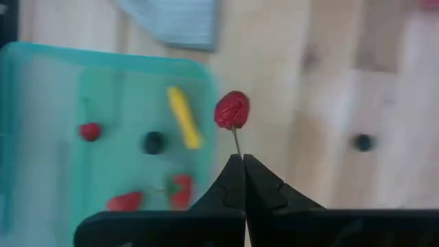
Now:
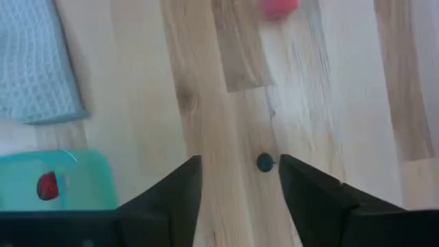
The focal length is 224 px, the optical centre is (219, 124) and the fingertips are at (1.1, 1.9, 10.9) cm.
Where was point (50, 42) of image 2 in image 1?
out of view
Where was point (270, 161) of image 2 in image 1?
[370, 143]
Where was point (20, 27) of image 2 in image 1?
out of view
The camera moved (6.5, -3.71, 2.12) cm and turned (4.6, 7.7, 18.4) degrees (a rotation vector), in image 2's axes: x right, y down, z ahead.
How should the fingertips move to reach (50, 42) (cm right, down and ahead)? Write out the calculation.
Match in image 1: out of view, so can't triangulate
Depth by eye ≈ 18.7 cm
Right of the camera ≈ -14.4 cm
Down from the camera ≈ -7.0 cm
Offset = (right, down, depth) - fingertips = (-14.4, -7.0, 18.7) - (1.1, 1.9, 10.9) = (-15.5, -8.9, 7.8) cm
Would the fingertips close on that exact spot? no
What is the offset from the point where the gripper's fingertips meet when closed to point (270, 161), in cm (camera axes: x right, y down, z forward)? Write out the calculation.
Match in image 1: (370, 143)
Lens distortion: small
With the camera's turn undone = (370, 143) rotated by (-4.6, -7.7, -18.4) degrees = (331, 118)
Disparity in x = 331 - 270 = 61 px
Pixels from centre = 331 - 219 = 112 px
Depth = (focal length * move right - pixels from centre * move ahead) / disparity = (224 * 6.5 - 112 * 2.12) / 61 = (1456 - 237.44) / 61 = 1218.56 / 61 = 20.0 cm
Right of the camera = (x - centre x) * depth / focal length = (270 - 219) * 20.0 / 224 = 4.6 cm
Down from the camera = (y - centre y) * depth / focal length = (161 - 124) * 20.0 / 224 = 3.3 cm
Offset = (right, down, depth) - fingertips = (4.6, 3.3, 20.0) - (1.1, 1.9, 10.9) = (3.5, 1.4, 9.1) cm
Would the fingertips close on that exact spot? no
